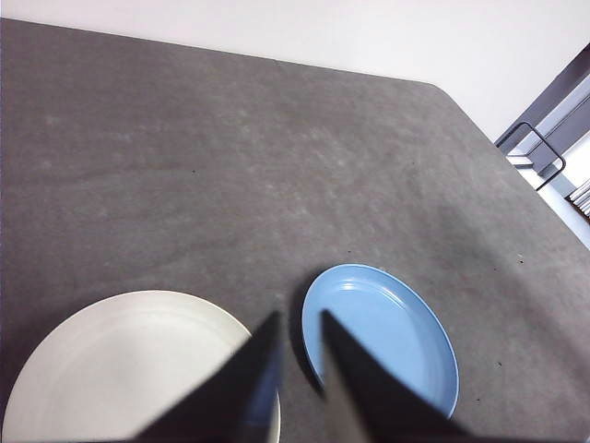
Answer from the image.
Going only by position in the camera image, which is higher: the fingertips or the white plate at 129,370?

the fingertips

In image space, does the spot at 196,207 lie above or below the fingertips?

above

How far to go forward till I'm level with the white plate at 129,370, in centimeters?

18.2

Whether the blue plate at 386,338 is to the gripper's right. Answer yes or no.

yes

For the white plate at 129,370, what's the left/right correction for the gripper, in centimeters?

left: 14.6

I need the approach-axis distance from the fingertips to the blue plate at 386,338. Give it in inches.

12.3

